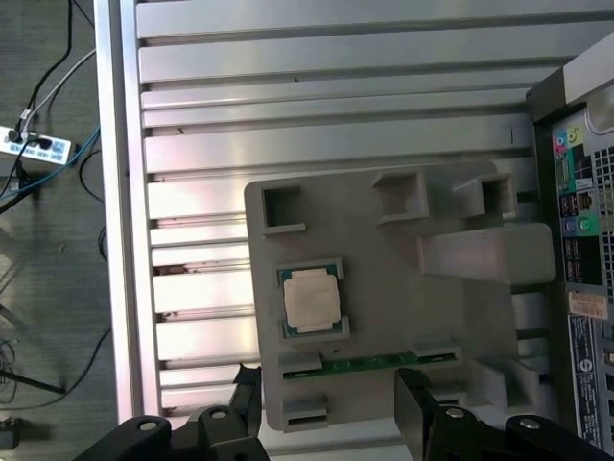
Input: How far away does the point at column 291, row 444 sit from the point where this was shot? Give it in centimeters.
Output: 31.9 cm
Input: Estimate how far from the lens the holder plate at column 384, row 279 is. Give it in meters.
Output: 0.319 m
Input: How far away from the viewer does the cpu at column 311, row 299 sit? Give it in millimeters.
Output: 302 mm
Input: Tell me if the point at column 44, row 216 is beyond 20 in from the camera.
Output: yes
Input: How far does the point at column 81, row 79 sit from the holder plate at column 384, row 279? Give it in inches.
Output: 49.1 in
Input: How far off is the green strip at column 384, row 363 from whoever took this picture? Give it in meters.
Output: 0.305 m
